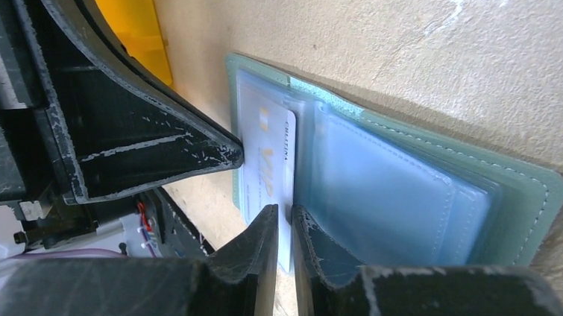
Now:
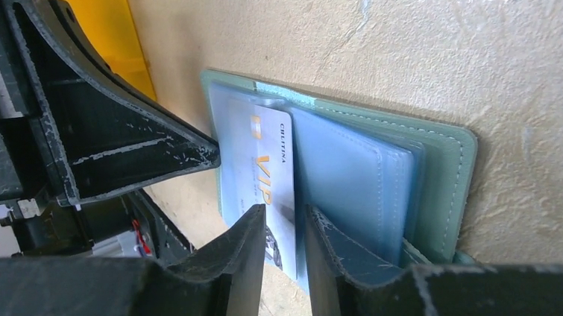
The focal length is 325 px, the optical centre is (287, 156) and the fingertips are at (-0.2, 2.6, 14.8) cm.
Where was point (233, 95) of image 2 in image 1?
[262, 87]
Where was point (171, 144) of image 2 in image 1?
[190, 142]
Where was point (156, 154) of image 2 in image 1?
[173, 151]
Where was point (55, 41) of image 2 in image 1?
[66, 21]
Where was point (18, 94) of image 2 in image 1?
[21, 82]
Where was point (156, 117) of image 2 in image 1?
[175, 112]
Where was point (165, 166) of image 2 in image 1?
[182, 164]
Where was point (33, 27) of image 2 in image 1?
[41, 3]
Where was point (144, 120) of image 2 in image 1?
[162, 114]
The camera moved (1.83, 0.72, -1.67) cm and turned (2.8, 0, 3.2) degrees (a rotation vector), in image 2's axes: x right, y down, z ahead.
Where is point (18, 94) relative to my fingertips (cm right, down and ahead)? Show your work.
In image 1: (21, 82)
Lens distortion: too large to triangulate
Estimated depth ≈ 13.5 cm
Right of the camera ≈ -11.4 cm
Down from the camera ≈ -2.6 cm
Offset = (right, down, depth) − fingertips = (-11.4, -2.6, 13.5) − (-0.2, 2.6, 14.8) = (-11.2, -5.2, -1.3) cm
If I closed now, would that point be between the fingertips? no
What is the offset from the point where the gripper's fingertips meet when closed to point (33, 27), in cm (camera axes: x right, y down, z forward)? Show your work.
In image 1: (41, 3)
Lens distortion: small
With the camera's turn undone = (41, 3) rotated by (-2.8, 0, -3.2) degrees = (38, 36)
Shift in y = 36 − 27 = 9 px, too small to triangulate
Estimated depth ≈ 14.3 cm
Right of the camera ≈ -11.4 cm
Down from the camera ≈ -5.8 cm
Offset = (right, down, depth) − fingertips = (-11.4, -5.8, 14.3) − (-0.2, 2.6, 14.8) = (-11.2, -8.4, -0.5) cm
If I closed now, would that point be between the fingertips? no
